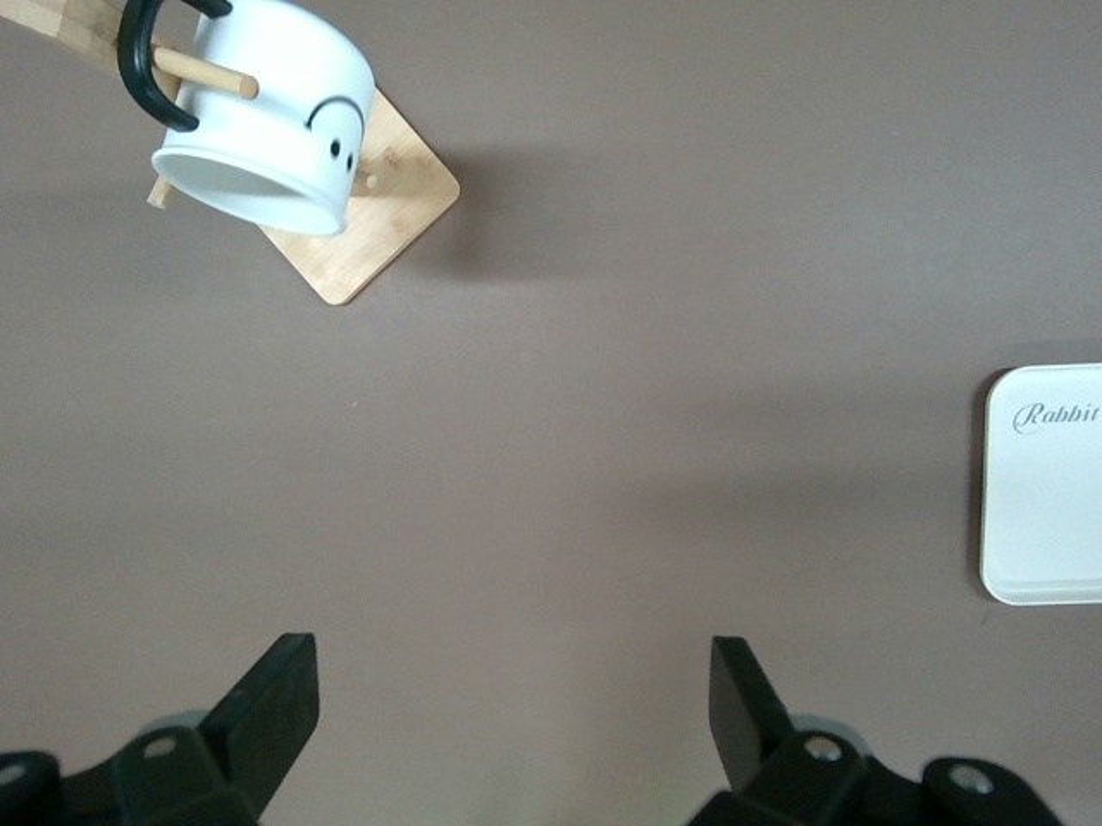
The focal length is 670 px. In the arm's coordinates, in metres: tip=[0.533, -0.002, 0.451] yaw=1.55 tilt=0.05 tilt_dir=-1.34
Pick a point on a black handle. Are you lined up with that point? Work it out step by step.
Black handle: at (135, 73)
Going straight down, the gripper lands at: (569, 438)
Offset right in the image ≈ -0.164 m
Offset up in the image ≈ 0.196 m
Image right, in the arm's axes = (cos(yaw), sin(yaw)) = (cos(1.55), sin(1.55)) = (0.021, 1.000)
Image up, in the arm's axes = (-sin(yaw), cos(yaw)) = (-1.000, 0.021)
Move = offset right · image right + offset up · image up = -0.164 · (0.021, 1.000) + 0.196 · (-1.000, 0.021) = (-0.199, -0.160) m
Goal = tip + move = (0.533, -0.002) + (-0.199, -0.160) = (0.334, -0.162) m
Length of the move = √((-0.199)² + (-0.160)²) = 0.255 m
Lined up (within 0.02 m)? 0.255 ≥ 0.02, so no
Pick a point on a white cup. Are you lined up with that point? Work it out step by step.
White cup: at (272, 159)
Going straight down, the gripper lands at: (569, 438)
Offset right in the image ≈ -0.123 m
Offset up in the image ≈ 0.168 m
Image right, in the arm's axes = (cos(yaw), sin(yaw)) = (cos(1.55), sin(1.55)) = (0.021, 1.000)
Image up, in the arm's axes = (-sin(yaw), cos(yaw)) = (-1.000, 0.021)
Move = offset right · image right + offset up · image up = -0.123 · (0.021, 1.000) + 0.168 · (-1.000, 0.021) = (-0.171, -0.119) m
Goal = tip + move = (0.533, -0.002) + (-0.171, -0.119) = (0.362, -0.121) m
Length of the move = √((-0.171)² + (-0.119)²) = 0.208 m
Lined up (within 0.02 m)? 0.208 ≥ 0.02, so no
